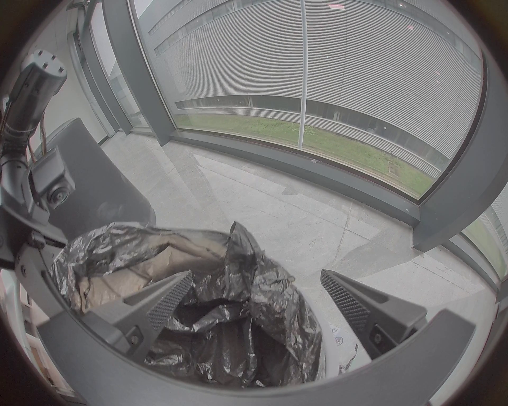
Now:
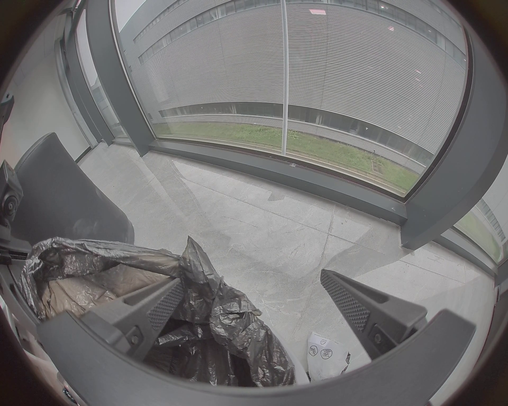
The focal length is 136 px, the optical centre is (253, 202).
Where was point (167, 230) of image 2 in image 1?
[189, 217]
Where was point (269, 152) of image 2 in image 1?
[290, 147]
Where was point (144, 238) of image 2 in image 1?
[166, 223]
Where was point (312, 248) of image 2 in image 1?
[329, 241]
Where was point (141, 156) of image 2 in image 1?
[162, 146]
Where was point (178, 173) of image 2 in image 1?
[200, 163]
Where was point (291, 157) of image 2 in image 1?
[311, 153]
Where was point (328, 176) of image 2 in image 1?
[346, 173]
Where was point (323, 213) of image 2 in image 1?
[340, 209]
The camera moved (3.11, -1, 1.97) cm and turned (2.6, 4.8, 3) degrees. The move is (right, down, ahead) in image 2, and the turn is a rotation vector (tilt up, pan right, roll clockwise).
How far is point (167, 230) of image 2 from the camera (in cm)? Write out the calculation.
In image 1: (189, 217)
Lens distortion: too large to triangulate
Depth by eye ≈ 41.1 cm
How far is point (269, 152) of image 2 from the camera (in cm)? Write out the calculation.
In image 1: (290, 147)
Lens distortion: small
Corrected for the turn = (290, 147) rotated by (-2.6, -4.8, -3) degrees = (275, 153)
Shift in x = 275 − 269 = 6 px, too small to triangulate
Depth by eye ≈ 51.2 cm
